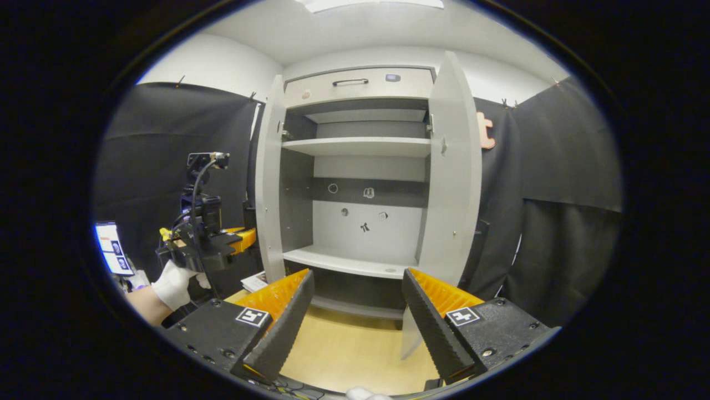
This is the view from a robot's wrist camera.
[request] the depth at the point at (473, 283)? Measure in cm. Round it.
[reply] Depth: 94 centimetres.
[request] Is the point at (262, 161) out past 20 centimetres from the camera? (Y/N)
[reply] Y.
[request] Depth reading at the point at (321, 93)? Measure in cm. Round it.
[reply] Roughly 48 centimetres.
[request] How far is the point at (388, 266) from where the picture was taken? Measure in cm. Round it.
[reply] I'd say 63 centimetres.
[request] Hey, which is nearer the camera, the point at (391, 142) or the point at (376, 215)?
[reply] The point at (391, 142), it seems.
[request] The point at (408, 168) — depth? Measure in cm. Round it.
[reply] 76 centimetres, roughly.
